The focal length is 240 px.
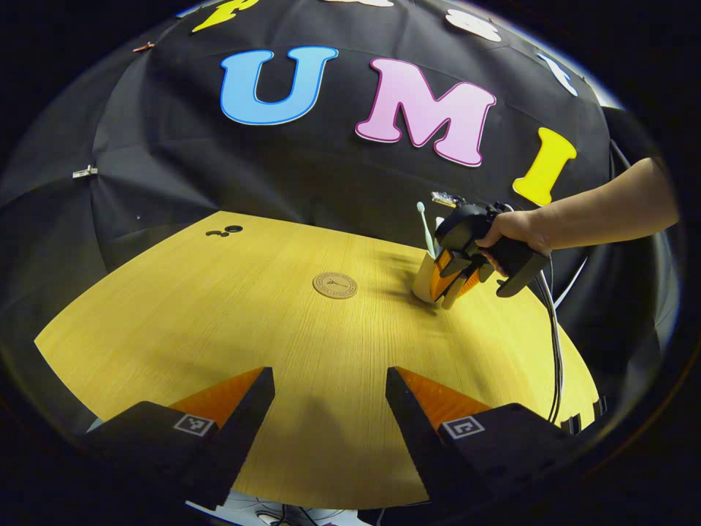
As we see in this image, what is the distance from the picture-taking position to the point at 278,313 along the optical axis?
346 mm

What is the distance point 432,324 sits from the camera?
392 mm

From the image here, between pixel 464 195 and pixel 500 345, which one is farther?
pixel 464 195

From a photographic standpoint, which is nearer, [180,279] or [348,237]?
[180,279]

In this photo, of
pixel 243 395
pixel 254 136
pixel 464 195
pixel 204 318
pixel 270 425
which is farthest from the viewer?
pixel 464 195

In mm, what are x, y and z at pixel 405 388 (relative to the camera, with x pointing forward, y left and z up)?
(119, -35, -85)

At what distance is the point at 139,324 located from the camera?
0.745ft

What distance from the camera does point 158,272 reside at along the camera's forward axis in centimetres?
34.1

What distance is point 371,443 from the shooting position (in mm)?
178

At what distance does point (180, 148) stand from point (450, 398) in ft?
2.641

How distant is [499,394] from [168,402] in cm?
44.0

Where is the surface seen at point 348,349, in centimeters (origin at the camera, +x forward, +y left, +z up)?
(30.8, 0.1, -13.8)

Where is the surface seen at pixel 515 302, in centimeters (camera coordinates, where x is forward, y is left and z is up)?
(51.9, -45.6, -11.7)

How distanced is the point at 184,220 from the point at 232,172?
0.241 meters

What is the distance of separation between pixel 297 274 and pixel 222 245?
0.683 feet

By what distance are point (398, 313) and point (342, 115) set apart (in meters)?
0.530

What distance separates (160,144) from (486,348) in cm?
99.6

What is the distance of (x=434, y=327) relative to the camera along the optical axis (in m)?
0.384

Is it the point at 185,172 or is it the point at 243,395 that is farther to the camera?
the point at 185,172

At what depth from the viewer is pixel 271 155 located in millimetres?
539

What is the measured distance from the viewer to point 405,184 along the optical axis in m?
0.596

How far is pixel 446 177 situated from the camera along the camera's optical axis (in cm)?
56.7

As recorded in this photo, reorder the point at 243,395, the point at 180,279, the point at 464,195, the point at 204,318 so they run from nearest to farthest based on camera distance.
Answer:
the point at 243,395, the point at 204,318, the point at 180,279, the point at 464,195
